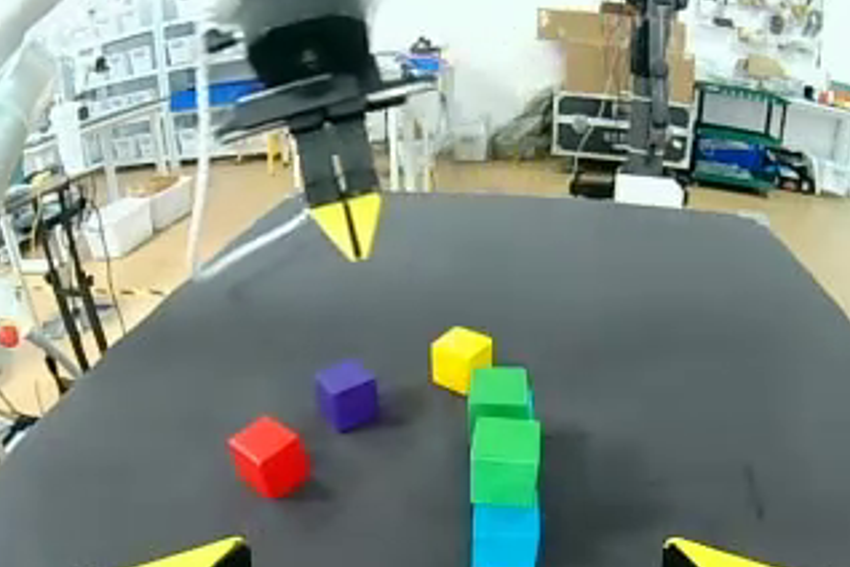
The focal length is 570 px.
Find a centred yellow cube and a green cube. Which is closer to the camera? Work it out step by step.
Centred yellow cube: pixel (463, 349), depth ≈ 37.5 cm
Green cube: pixel (503, 442), depth ≈ 25.0 cm
Compare the depths: 25.0 < 37.5
Closer to the camera: green cube
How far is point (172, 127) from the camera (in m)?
3.949
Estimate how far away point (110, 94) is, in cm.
402.3
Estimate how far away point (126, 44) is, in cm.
376.4
